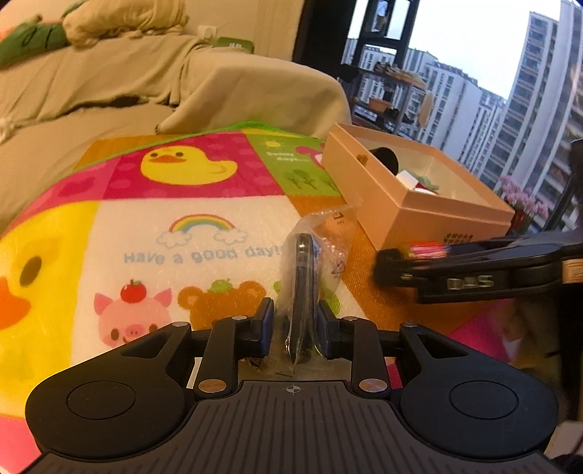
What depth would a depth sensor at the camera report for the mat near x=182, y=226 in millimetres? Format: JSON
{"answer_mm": 212}

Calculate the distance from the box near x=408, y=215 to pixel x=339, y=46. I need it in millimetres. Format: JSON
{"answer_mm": 1001}

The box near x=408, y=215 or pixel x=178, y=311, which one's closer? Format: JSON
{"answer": "pixel x=178, y=311"}

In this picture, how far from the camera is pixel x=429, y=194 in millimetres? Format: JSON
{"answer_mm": 206}

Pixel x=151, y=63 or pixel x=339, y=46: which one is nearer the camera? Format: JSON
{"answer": "pixel x=151, y=63"}

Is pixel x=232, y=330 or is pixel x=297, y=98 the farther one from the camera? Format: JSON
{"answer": "pixel x=297, y=98"}

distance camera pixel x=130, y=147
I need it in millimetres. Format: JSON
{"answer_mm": 325}

